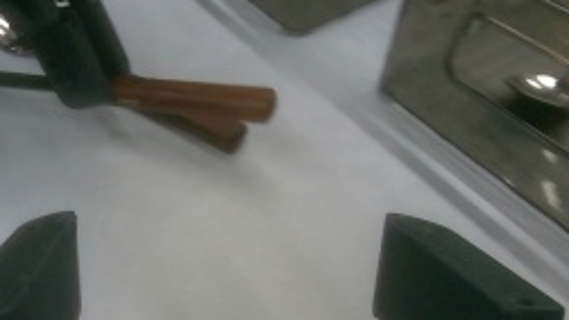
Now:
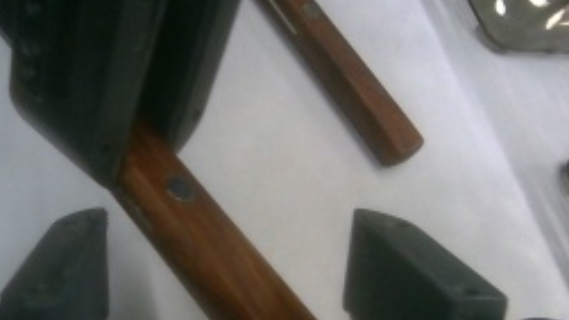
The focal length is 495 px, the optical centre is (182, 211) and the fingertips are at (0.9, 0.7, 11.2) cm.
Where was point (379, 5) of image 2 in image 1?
[203, 52]
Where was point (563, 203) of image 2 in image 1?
[387, 109]
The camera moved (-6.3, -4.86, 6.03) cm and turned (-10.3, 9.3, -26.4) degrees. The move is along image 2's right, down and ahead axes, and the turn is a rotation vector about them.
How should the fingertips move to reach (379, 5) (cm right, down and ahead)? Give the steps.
Same point in image 1: (203, 52)
Lens distortion: small
Without the rotation = (203, 52) rotated by (10.3, -9.3, 26.4) degrees = (218, -39)
Shift in x = 218 - 379 = -161 px
Pixels from centre = 218 - 182 = 36 px
Depth = (focal length · move right - pixels from centre · move ahead) / shift = (495 · (-6.3) - 36 · 6.03) / (-161) = (-3118.5 - 217.08) / (-161) = -3335.58 / (-161) = 20.7 cm
Right of the camera = (x - centre x) · depth / focal length = (379 - 182) · 20.7 / 495 = 8.2 cm
Down from the camera = (y - centre y) · depth / focal length = (5 - 211) · 20.7 / 495 = -8.6 cm
From the fingertips = (right, down, depth) - fingertips = (8.2, -8.6, 20.7) - (0.9, 0.7, 11.2) = (7.3, -9.3, 9.5) cm
Would closing now pinch that exact spot? no
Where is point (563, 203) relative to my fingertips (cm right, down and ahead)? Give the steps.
Same point in image 1: (387, 109)
Lens distortion: small
Without the rotation = (387, 109) rotated by (10.3, -9.3, 26.4) degrees = (349, 108)
Shift in x = 349 - 563 = -214 px
Pixels from centre = 349 - 182 = 167 px
Depth = (focal length · move right - pixels from centre · move ahead) / shift = (495 · (-6.3) - 167 · 6.03) / (-214) = (-3118.5 - 1007.01) / (-214) = -4125.51 / (-214) = 19.3 cm
Right of the camera = (x - centre x) · depth / focal length = (563 - 182) · 19.3 / 495 = 14.9 cm
Down from the camera = (y - centre y) · depth / focal length = (203 - 211) · 19.3 / 495 = -0.3 cm
From the fingertips = (right, down, depth) - fingertips = (14.9, -0.3, 19.3) - (0.9, 0.7, 11.2) = (14.0, -1.0, 8.1) cm
Would closing now pinch that exact spot? no
